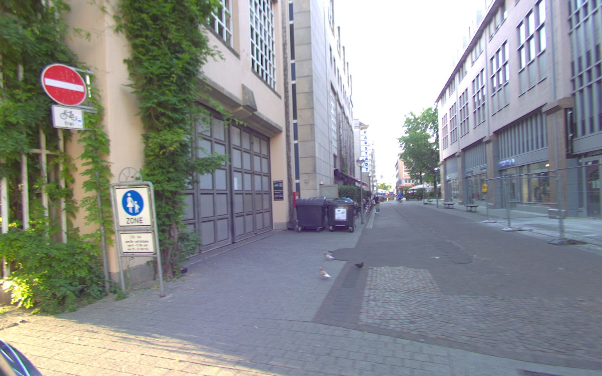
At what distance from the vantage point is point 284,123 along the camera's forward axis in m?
16.2

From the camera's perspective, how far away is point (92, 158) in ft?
17.8

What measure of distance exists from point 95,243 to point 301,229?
995cm

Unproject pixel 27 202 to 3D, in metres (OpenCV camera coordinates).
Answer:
(-4.22, 0.22, 5.26)

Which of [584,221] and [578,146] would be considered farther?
[578,146]

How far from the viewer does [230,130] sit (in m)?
11.8

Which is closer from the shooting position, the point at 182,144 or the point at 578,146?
the point at 182,144

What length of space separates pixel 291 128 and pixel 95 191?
12531 millimetres

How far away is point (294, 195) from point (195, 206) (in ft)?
24.6

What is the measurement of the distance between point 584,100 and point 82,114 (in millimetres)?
19007

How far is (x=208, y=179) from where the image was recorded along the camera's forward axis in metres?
10.2

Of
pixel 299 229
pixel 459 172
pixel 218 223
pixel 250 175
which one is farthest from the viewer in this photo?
pixel 459 172

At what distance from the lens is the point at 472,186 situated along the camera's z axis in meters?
34.4

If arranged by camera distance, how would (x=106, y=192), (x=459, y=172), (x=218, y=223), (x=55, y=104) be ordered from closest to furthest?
(x=106, y=192)
(x=55, y=104)
(x=218, y=223)
(x=459, y=172)

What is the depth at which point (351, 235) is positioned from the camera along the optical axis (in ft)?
46.7

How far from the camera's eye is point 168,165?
6.49 metres

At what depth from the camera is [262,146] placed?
15.3 m

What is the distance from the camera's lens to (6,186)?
16.6ft

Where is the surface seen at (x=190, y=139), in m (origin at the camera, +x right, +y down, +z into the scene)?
(-2.18, -0.92, 6.79)

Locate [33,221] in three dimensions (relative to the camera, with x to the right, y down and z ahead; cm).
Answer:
(-473, 57, 601)

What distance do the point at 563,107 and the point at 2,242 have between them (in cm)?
2045

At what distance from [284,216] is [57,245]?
1109cm
